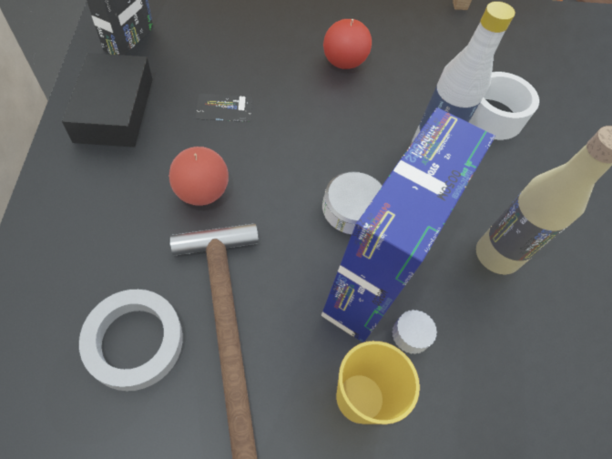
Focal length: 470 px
- depth of pixel x=526, y=335 (m): 0.59
- foreground pick, the hammer at x=226, y=324 vs pixel x=91, y=93: hammer at x=226, y=324
- the bottle at x=470, y=68 depth from viewpoint (m): 0.58
- camera range to pixel x=365, y=200 (m): 0.63
- depth difference (pixel x=424, y=96 farther than the cup at x=377, y=384) (m): 0.25
- depth offset pixel x=239, y=19 relative to pixel x=609, y=371 (m): 0.26
